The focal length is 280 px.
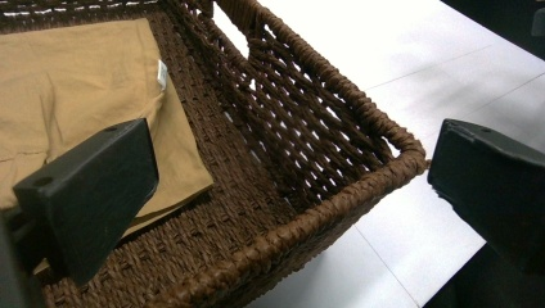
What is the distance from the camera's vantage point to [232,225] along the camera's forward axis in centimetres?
20.9

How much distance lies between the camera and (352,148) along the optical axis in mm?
155

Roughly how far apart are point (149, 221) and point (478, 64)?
21.01 inches

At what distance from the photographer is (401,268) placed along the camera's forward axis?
0.710 ft

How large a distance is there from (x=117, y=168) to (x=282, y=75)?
14.5 centimetres

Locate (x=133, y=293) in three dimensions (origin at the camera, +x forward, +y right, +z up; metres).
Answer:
(0.169, -0.085, -0.085)

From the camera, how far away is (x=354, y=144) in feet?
0.511

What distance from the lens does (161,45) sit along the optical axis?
1.063 ft

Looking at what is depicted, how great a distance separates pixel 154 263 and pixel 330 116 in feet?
0.480

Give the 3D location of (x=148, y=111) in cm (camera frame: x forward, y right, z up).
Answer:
(21.6, -9.6, 3.4)

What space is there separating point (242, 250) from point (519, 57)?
0.650 metres

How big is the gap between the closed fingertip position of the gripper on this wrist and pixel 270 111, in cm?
10.9

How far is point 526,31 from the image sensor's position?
555mm

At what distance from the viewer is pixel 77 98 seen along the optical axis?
232 millimetres

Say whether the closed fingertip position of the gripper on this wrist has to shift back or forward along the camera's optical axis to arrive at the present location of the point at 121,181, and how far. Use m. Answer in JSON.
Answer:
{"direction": "back", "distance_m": 0.037}

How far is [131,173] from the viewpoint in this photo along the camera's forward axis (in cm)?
7.5

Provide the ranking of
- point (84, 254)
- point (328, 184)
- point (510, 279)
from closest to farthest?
point (84, 254)
point (328, 184)
point (510, 279)

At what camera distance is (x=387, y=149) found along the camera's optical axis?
0.136 meters

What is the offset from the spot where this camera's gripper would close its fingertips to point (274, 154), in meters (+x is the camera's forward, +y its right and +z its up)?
(0.124, -0.003, -0.005)

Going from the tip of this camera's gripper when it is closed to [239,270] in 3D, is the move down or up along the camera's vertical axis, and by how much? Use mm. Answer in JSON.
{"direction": "down", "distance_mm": 38}

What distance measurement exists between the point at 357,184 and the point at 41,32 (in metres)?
0.321

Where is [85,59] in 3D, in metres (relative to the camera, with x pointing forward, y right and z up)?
(0.262, -0.177, 0.090)

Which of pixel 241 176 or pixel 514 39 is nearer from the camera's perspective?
pixel 241 176

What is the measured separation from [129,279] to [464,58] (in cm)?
55.3

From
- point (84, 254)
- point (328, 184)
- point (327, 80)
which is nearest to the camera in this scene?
point (84, 254)

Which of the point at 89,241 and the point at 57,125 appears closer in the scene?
the point at 89,241

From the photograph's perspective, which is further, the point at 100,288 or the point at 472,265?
the point at 472,265
